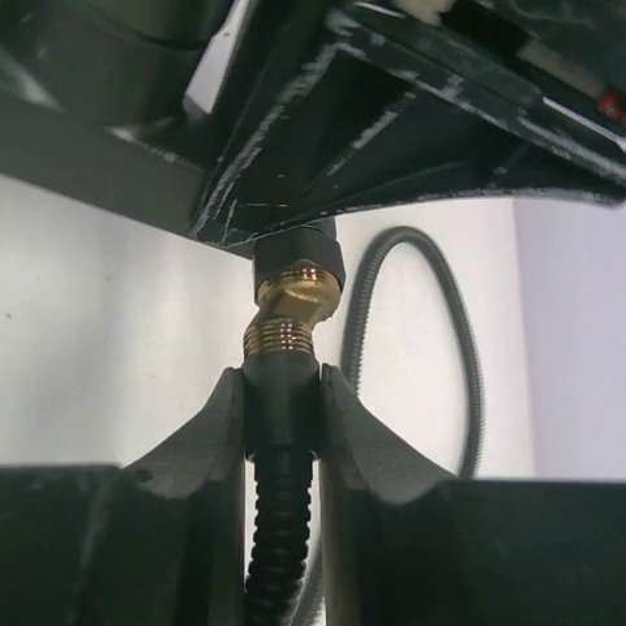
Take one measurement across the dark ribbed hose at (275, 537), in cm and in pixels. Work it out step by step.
Physical size ~ 1.3 cm
Edges: (254, 536), (307, 540)
Apparent size = sqrt((307 - 254)**2 + (540 - 536)**2) = 53 px
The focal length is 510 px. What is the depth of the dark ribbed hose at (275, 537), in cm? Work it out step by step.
Distance from the camera = focal length * physical size / apparent size = 510 * 1.3 / 53 = 12.5 cm
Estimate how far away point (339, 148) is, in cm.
12.3
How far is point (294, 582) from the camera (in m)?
0.118
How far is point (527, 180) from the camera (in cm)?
12.8
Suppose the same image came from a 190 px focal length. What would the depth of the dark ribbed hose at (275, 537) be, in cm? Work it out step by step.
Distance from the camera = focal length * physical size / apparent size = 190 * 1.3 / 53 = 4.7 cm
